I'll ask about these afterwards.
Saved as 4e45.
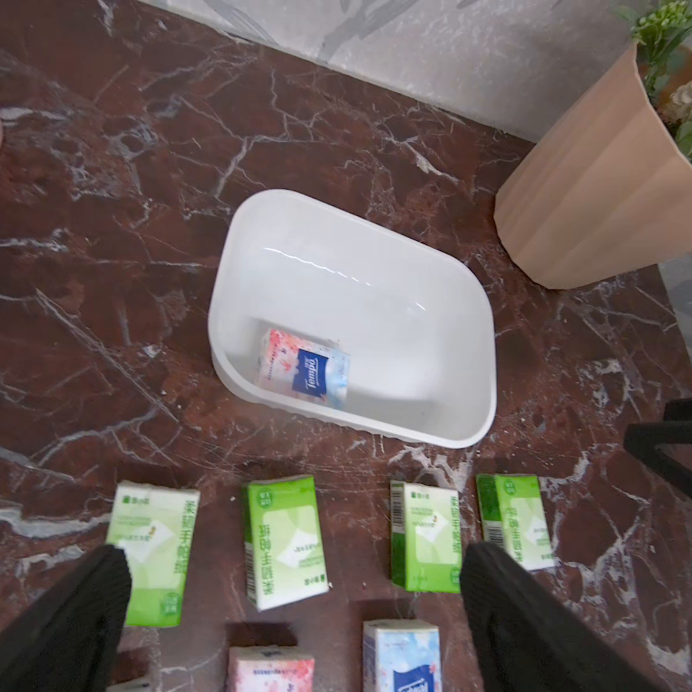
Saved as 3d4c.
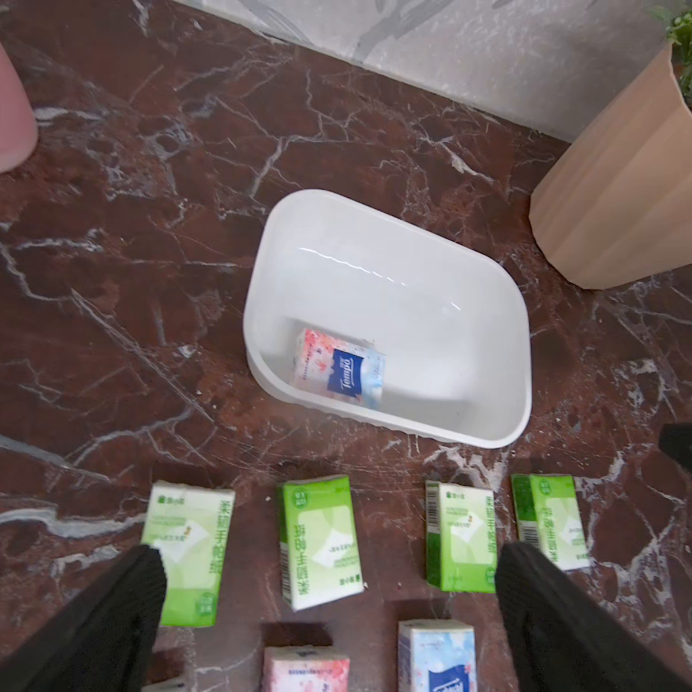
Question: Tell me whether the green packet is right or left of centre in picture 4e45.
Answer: Left.

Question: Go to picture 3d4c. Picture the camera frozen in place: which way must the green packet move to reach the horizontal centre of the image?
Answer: Right.

